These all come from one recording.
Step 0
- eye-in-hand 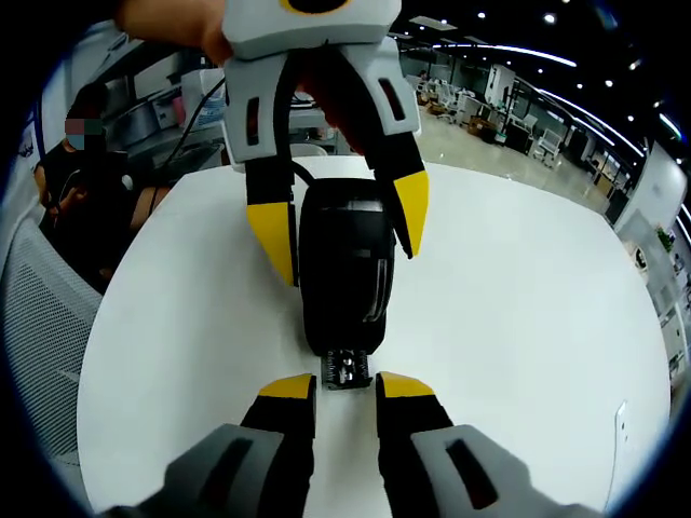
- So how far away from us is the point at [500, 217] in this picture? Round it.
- 26 cm
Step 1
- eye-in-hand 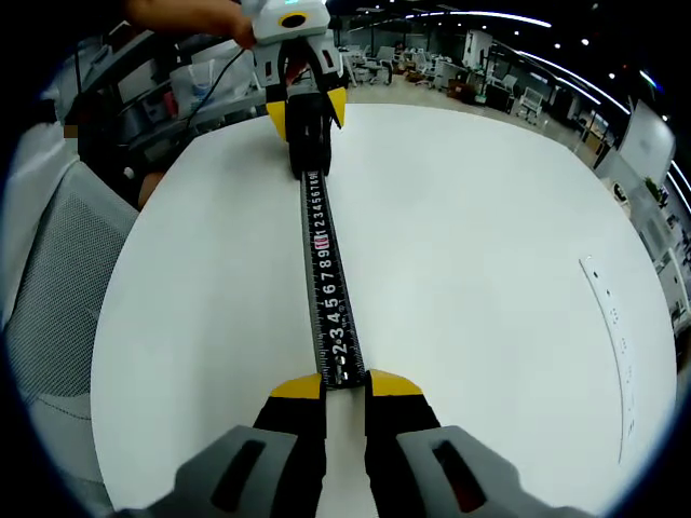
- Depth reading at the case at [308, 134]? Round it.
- 19 cm
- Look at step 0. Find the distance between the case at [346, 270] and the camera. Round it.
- 10 cm
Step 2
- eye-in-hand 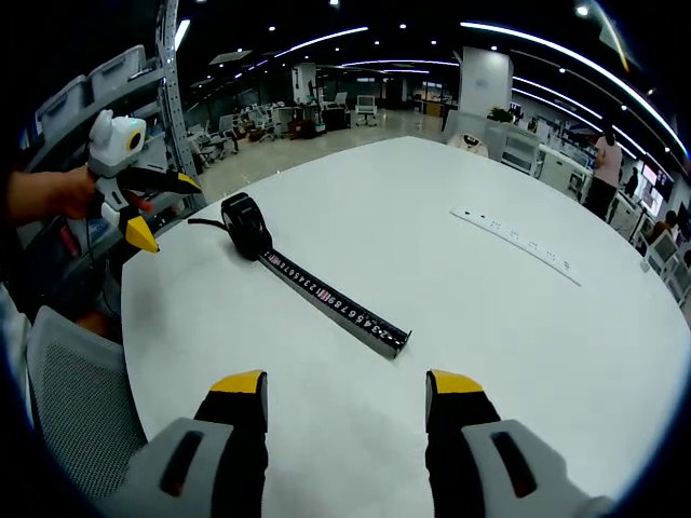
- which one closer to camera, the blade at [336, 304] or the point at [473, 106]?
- the blade at [336, 304]
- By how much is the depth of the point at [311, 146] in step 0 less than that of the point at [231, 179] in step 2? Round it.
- 151 cm
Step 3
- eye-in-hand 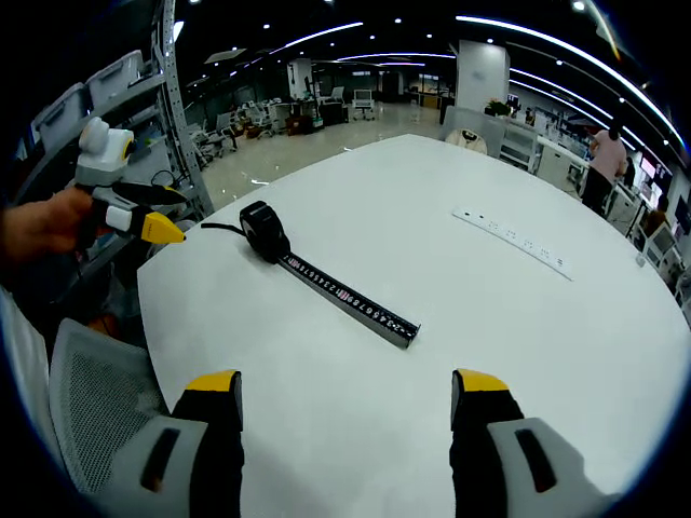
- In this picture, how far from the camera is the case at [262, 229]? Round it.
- 32 cm
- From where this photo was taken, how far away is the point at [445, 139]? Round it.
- 135 cm
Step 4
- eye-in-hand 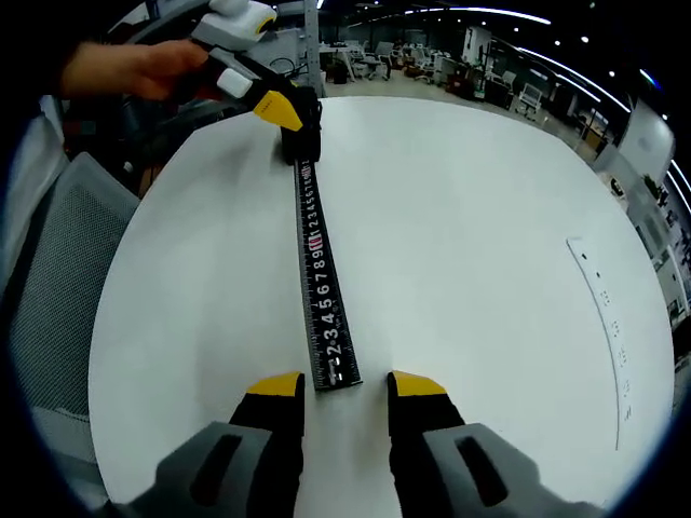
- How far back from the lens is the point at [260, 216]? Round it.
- 20 cm
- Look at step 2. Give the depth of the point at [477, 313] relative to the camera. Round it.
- 24 cm
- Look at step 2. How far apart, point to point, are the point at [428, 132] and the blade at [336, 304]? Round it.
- 529 cm
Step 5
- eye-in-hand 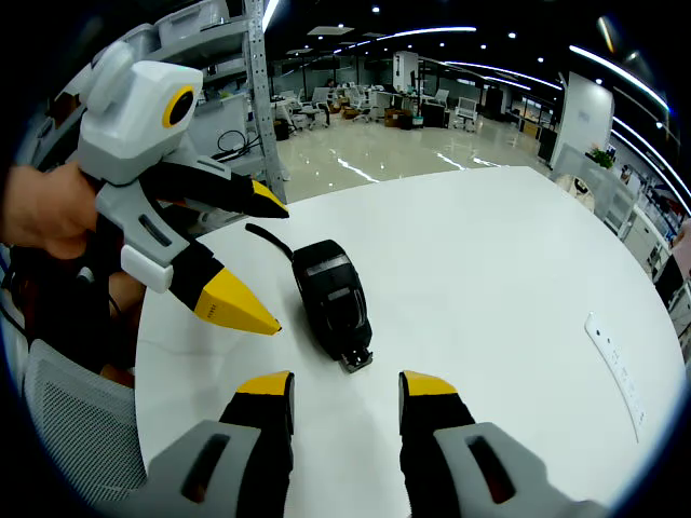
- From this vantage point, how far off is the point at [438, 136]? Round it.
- 340 cm
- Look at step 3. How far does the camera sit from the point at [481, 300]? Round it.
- 28 cm
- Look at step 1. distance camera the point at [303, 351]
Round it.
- 14 cm
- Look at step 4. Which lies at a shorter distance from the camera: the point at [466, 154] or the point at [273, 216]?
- the point at [273, 216]
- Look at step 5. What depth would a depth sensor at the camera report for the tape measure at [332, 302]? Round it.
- 17 cm
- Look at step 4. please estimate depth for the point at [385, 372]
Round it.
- 13 cm
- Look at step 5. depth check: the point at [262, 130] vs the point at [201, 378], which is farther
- the point at [262, 130]
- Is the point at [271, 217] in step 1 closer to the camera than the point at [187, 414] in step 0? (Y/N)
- N
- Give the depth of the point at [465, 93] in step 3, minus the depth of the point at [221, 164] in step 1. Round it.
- 314 cm
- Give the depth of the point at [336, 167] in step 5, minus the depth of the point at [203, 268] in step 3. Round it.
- 210 cm
